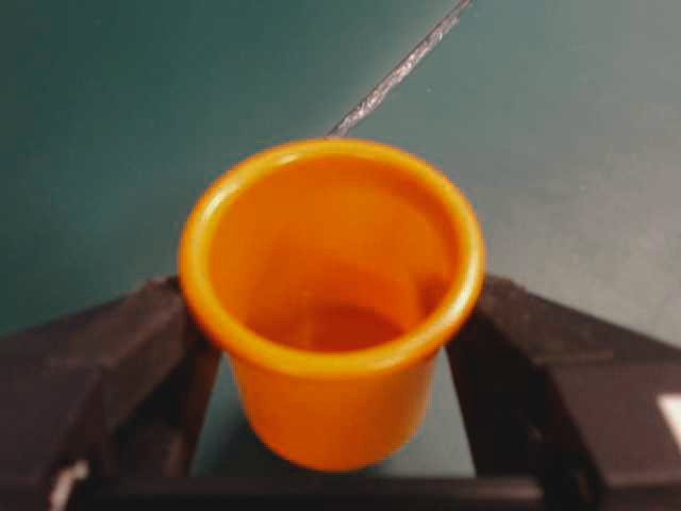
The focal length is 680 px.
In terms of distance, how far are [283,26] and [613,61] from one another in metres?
0.138

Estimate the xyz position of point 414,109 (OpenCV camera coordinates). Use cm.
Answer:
(3.2, -5.3, 25.2)

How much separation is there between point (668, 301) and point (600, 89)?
0.101 m

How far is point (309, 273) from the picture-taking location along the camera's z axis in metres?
0.159

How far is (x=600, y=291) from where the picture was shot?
0.193m

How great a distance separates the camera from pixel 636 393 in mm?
76

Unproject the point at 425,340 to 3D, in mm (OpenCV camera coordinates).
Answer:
(16, 15, 112)

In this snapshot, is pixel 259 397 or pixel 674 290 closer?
pixel 259 397

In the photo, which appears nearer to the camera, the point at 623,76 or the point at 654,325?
the point at 654,325

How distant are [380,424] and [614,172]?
0.141 meters

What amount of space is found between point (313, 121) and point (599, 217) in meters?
0.104

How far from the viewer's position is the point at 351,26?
0.293 meters

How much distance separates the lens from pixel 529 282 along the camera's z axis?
0.196 meters

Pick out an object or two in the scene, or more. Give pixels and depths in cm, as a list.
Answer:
- cup [332,405]: 11.8 cm

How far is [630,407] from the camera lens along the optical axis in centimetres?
7.4

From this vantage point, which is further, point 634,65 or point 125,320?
point 634,65

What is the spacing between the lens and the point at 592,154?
0.232 m

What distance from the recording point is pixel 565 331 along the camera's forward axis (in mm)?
95
